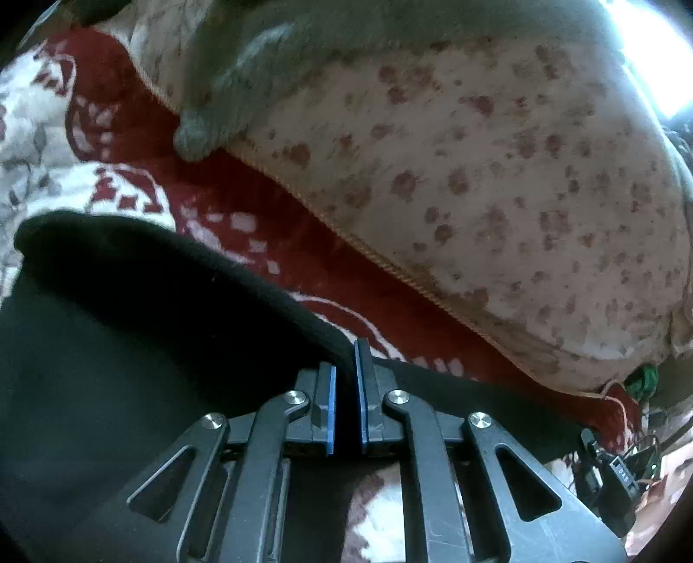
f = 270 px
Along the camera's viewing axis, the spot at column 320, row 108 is 0.238 meters out.
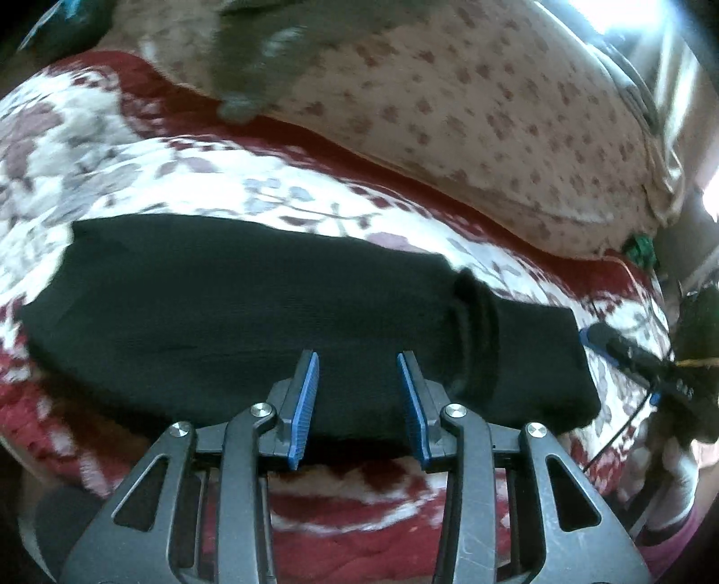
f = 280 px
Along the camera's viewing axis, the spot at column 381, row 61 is 0.335 meters out.
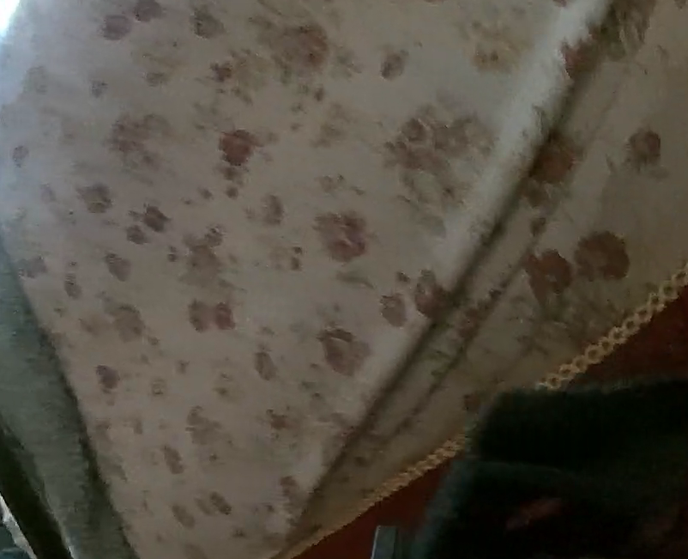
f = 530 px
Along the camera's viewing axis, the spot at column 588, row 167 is 0.202 meters out.
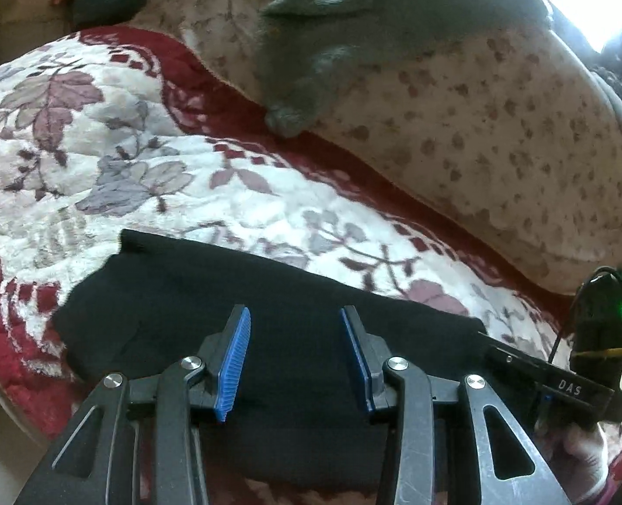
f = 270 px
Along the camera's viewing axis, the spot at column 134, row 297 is 0.124 meters out.
